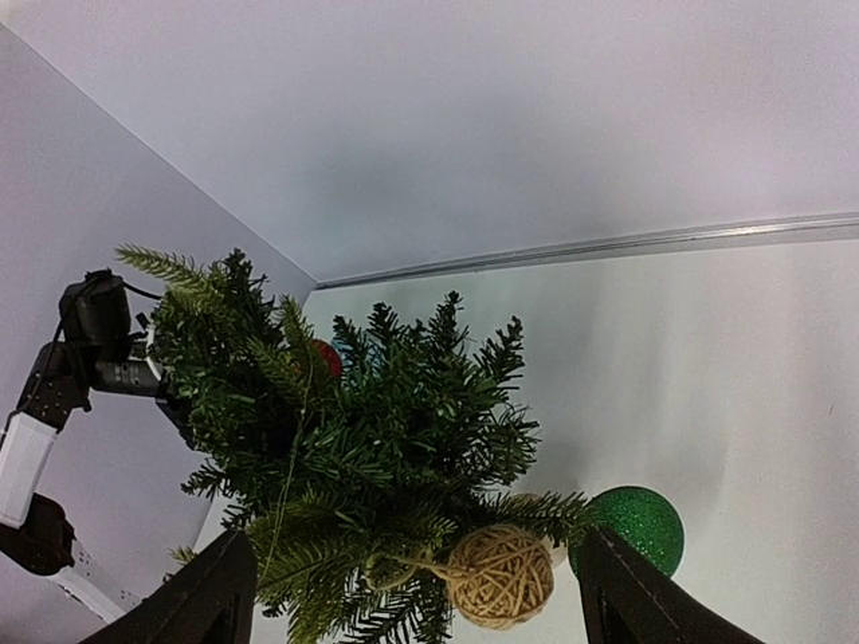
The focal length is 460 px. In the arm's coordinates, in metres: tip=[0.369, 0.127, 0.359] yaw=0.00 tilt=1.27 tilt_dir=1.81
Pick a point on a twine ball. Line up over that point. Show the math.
Twine ball: at (499, 576)
Spot straight below the gripper: (669, 601)
Error right in the image ≈ -0.038 m
Error up in the image ≈ 0.015 m
Image right, in the arm's axes = (cos(yaw), sin(yaw)) = (cos(0.00), sin(0.00)) = (1.000, 0.000)
Image up, in the arm's axes = (-sin(yaw), cos(yaw)) = (0.000, 1.000)
Move = error right · image right + error up · image up = -0.038 · (1.000, 0.000) + 0.015 · (0.000, 1.000) = (-0.038, 0.015) m
New position = tip + move = (0.369, 0.127) + (-0.038, 0.015) = (0.331, 0.142) m
Distance to move = √((-0.038)² + 0.015²) = 0.041 m
Lined up to begin with (within 0.02 m)? 0.041 ≥ 0.02, so no
